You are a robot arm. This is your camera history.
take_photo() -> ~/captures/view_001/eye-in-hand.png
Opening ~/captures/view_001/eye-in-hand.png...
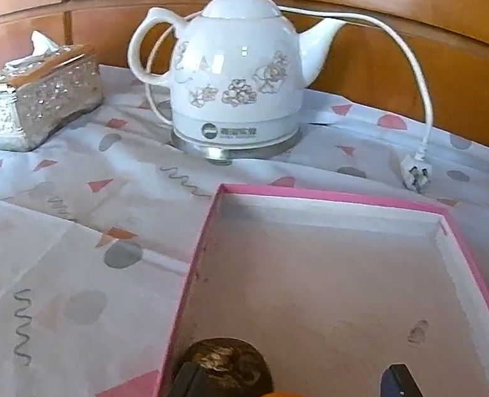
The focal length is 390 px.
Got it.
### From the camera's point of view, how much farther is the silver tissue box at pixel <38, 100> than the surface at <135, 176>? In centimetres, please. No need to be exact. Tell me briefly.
Roughly 7 cm farther from the camera.

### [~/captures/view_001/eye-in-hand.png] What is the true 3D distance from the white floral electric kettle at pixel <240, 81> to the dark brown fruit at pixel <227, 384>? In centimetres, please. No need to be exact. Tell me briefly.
28 cm or so.

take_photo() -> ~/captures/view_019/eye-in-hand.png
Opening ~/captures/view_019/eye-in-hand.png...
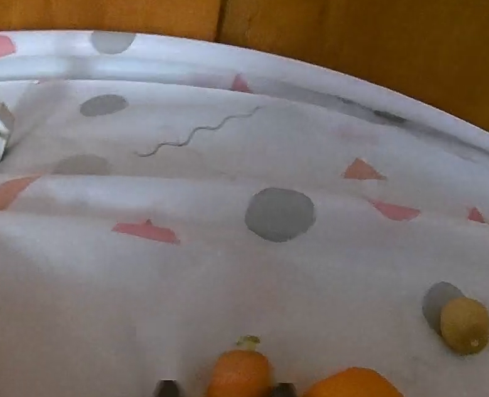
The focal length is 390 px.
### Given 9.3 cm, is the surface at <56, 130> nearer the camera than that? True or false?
false

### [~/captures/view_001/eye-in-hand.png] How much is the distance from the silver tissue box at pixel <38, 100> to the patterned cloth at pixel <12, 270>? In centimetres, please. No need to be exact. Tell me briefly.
I get 27 cm.

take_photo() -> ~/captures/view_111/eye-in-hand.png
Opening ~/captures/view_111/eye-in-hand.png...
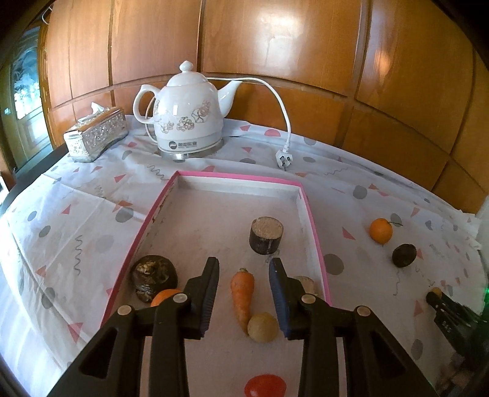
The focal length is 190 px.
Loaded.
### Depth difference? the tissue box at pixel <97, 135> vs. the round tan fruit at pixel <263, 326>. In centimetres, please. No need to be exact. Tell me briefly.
The tissue box at pixel <97, 135> is 21 cm farther back.

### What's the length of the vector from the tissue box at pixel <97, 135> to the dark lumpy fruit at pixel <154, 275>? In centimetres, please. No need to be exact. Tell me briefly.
approx 43 cm

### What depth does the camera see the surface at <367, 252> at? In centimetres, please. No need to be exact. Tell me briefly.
It's about 22 cm away.

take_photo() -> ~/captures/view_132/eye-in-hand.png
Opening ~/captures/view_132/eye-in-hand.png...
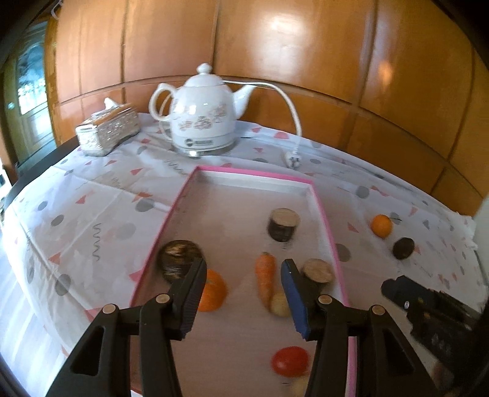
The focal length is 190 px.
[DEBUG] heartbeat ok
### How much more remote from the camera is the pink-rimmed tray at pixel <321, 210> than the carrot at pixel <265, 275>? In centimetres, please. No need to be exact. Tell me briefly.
6 cm more distance.

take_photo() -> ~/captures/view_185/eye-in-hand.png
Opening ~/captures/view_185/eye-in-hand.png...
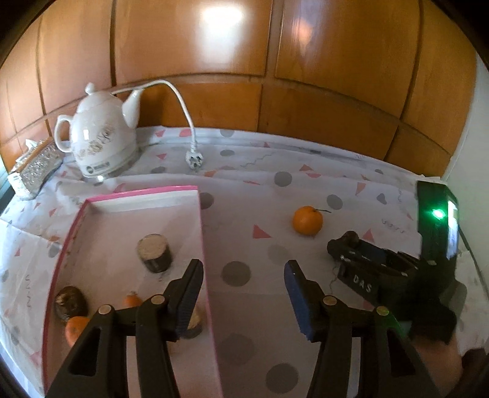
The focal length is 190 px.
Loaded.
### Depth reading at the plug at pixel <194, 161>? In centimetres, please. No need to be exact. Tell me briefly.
Its depth is about 32 cm.

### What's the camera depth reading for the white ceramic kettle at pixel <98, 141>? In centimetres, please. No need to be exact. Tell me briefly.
It's roughly 24 cm from the lens.

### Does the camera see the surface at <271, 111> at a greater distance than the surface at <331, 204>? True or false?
true

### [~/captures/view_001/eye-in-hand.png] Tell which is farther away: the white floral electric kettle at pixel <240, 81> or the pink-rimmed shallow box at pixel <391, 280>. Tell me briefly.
The white floral electric kettle sits farther back.

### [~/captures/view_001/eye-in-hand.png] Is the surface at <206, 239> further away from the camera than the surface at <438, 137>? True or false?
false

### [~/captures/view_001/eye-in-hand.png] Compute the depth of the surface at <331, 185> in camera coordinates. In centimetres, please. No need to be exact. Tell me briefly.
Its depth is about 34 cm.

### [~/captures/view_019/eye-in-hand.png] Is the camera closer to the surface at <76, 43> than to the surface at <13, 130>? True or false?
false

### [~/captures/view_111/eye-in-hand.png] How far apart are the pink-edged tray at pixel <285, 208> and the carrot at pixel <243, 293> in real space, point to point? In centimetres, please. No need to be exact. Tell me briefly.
They're about 14 cm apart.

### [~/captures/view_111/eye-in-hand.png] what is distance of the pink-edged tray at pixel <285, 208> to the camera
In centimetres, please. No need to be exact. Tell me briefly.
Somewhere near 26 cm.

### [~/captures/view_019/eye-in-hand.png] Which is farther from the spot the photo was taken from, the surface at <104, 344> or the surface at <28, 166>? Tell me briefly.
It would be the surface at <28, 166>.

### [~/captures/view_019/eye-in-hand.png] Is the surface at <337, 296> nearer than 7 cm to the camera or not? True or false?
false

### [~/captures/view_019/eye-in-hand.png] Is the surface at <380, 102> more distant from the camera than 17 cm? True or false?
true

